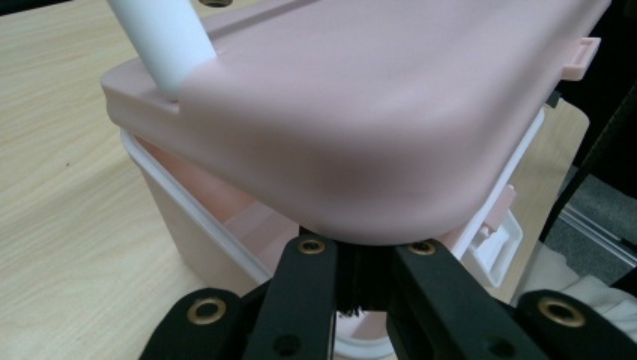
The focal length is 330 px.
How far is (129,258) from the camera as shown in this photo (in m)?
0.240

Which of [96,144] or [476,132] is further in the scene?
[96,144]

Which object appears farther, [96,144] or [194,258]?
[96,144]

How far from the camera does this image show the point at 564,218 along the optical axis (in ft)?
4.048

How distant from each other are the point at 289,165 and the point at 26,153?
31.7 cm

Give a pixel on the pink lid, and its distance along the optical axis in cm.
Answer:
(361, 113), 6.6 cm

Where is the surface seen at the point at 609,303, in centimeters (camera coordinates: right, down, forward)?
(32.0, 13.6, 35.6)

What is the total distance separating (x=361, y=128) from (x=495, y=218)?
13.0 centimetres

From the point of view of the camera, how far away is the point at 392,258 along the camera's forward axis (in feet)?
0.245

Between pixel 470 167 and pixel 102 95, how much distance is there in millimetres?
379

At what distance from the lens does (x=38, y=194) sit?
257mm

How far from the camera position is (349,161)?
66 mm

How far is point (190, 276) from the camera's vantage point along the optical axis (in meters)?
0.240

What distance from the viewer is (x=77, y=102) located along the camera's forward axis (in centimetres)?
32.0

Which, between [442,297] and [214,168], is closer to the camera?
[442,297]

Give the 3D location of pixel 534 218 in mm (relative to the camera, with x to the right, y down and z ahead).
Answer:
(220, 39, 331)

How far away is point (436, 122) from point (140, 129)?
102mm

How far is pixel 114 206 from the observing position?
10.33 inches
